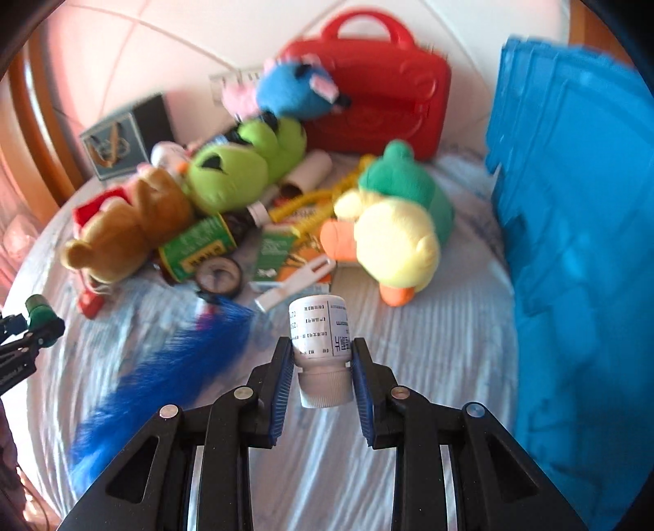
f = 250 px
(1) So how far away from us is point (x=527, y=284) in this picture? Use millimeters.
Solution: Looks like 165 millimeters.
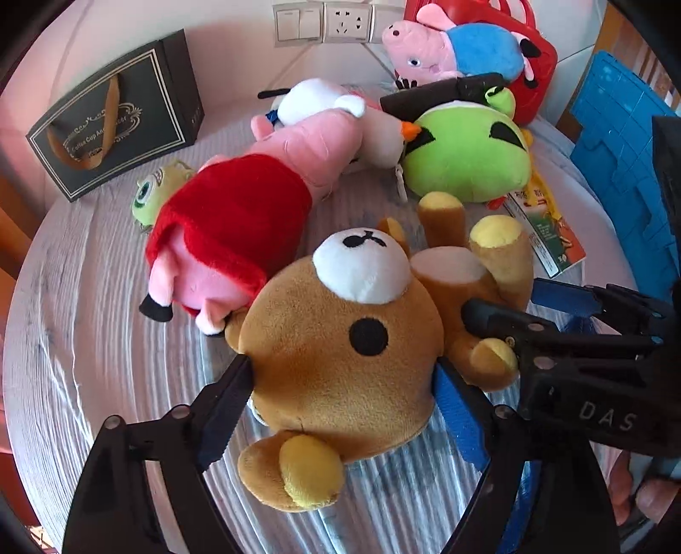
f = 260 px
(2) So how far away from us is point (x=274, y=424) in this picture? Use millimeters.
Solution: Looks like 105 millimeters.
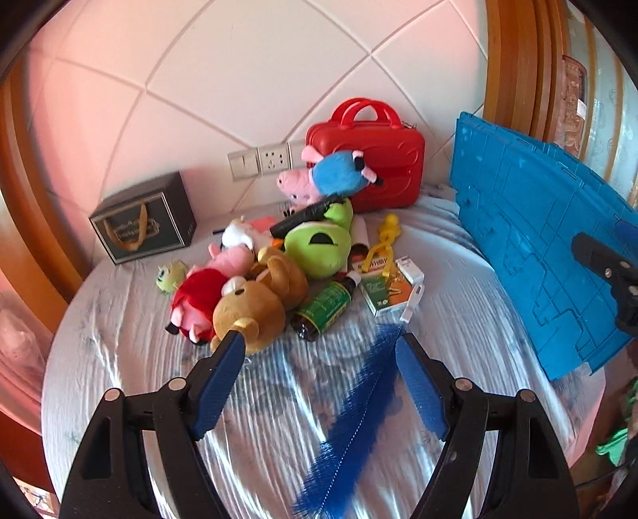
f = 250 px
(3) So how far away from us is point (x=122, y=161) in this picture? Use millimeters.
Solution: Looks like 459 millimeters.
